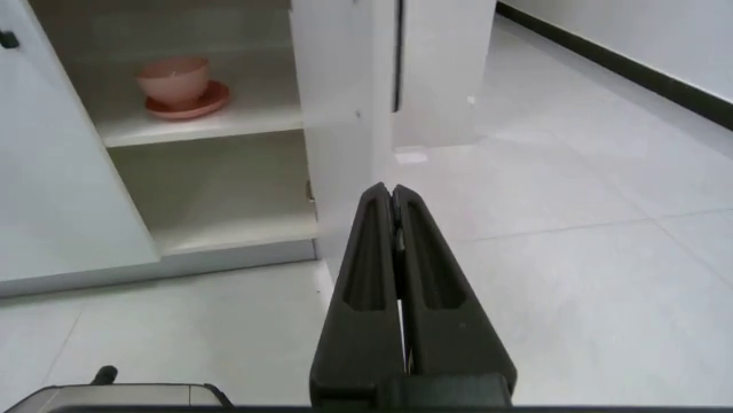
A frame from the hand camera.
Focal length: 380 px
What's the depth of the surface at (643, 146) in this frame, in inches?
51.9 in
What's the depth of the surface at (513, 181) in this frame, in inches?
46.8 in
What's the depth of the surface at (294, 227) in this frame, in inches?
34.9 in
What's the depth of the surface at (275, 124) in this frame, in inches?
27.7 in
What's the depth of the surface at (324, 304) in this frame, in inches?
33.9 in
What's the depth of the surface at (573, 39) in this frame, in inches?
83.5 in
